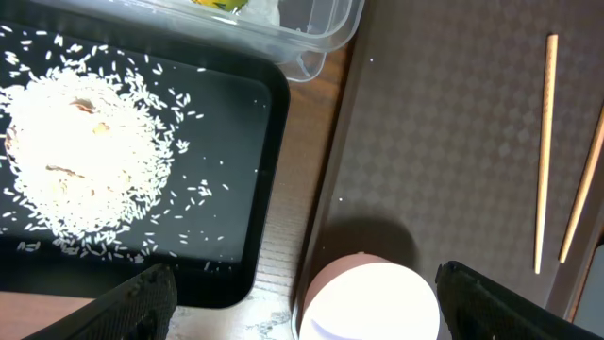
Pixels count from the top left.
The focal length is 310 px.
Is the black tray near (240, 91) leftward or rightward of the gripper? Left.
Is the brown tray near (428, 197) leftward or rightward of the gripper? Right.
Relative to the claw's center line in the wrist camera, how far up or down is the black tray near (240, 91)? Up 2.1 centimeters.
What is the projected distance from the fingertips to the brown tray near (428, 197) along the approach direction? 18.1 centimeters.
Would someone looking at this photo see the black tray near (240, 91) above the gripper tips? Yes.
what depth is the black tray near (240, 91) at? 24.8 centimeters.
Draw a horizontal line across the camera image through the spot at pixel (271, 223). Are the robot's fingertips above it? No.
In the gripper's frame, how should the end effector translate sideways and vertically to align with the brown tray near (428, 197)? Right 11.9 centimeters; down 8.0 centimeters.
